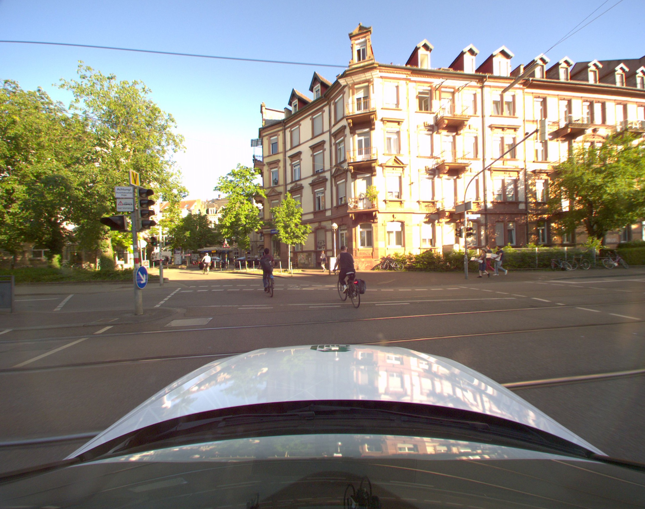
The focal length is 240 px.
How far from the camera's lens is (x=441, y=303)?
703cm

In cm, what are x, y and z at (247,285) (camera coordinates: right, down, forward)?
(-424, 171, 1289)

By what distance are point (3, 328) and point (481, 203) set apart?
1004 inches

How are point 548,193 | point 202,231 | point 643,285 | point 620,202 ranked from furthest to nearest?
1. point 202,231
2. point 548,193
3. point 620,202
4. point 643,285

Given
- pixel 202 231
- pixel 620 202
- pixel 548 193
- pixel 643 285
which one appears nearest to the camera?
pixel 643 285

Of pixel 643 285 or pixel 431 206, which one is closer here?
pixel 643 285

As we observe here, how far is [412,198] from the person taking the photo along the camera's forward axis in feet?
63.2

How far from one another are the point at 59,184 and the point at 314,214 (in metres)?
16.7

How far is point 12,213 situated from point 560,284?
1216 inches

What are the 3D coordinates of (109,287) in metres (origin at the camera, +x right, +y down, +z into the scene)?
(-11.98, 1.90, 13.27)

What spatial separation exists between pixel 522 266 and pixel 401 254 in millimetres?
7660

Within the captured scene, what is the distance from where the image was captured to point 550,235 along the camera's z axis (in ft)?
69.8

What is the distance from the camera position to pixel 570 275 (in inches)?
563

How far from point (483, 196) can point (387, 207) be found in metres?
8.66

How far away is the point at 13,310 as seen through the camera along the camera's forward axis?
21.8ft

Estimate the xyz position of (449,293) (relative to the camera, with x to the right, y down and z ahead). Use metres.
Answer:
(4.57, 1.50, 8.99)

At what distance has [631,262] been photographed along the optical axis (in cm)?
1634

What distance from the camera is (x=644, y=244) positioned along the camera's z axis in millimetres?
21386

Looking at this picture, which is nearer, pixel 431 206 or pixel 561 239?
pixel 431 206

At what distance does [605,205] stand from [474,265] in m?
10.3

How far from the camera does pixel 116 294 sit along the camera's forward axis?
35.5 feet

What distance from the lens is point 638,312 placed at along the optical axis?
230 inches

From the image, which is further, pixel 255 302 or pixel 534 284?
pixel 534 284
